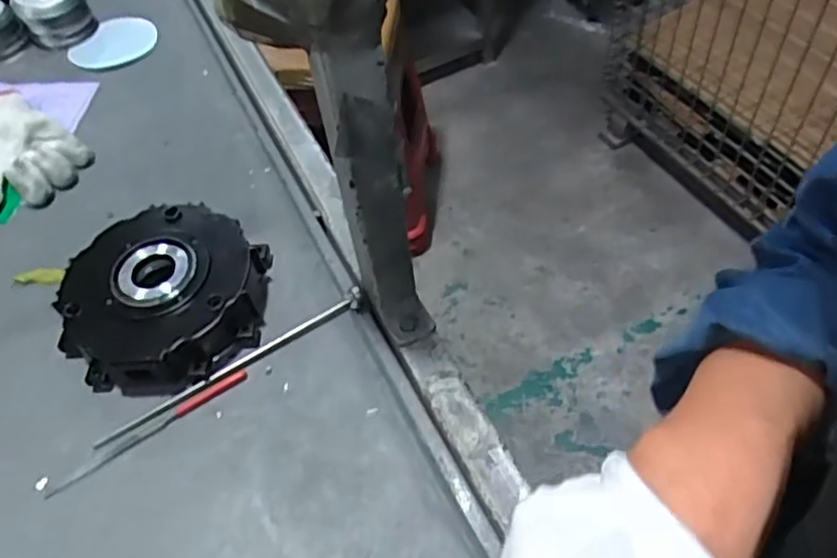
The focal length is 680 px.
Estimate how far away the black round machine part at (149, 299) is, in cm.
63.1
